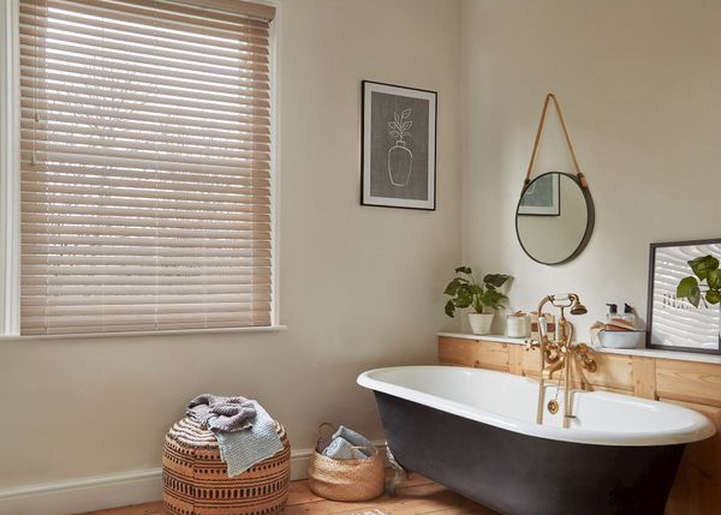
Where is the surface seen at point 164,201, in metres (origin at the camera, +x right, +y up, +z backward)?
(-0.92, 0.27, -3.17)

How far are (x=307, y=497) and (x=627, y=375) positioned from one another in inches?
60.4

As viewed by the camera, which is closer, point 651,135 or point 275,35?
point 651,135

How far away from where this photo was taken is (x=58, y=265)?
2.94 metres

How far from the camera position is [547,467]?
2213mm

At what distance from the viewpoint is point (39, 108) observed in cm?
293

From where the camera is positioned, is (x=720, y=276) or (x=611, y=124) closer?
(x=720, y=276)

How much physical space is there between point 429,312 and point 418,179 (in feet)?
2.48

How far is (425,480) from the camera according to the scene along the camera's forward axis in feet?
11.0

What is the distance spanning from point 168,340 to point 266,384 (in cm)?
54

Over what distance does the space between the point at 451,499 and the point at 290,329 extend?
3.70 feet

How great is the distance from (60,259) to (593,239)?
93.3 inches

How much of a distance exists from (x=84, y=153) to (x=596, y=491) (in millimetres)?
2476

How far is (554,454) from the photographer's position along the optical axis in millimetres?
2181

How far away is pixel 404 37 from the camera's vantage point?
379cm

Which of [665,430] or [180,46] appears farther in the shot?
[180,46]

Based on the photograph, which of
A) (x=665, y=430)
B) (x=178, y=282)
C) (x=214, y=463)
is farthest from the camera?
(x=178, y=282)

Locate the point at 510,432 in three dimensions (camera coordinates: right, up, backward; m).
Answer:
(0.52, -0.61, -2.34)

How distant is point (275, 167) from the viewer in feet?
11.3

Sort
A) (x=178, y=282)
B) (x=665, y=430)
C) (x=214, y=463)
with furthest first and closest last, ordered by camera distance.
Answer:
1. (x=178, y=282)
2. (x=214, y=463)
3. (x=665, y=430)

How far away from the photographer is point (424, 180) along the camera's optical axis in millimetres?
3813

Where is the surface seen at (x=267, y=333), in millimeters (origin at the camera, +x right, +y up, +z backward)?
(-466, -379, -3370)

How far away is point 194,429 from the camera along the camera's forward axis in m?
2.79
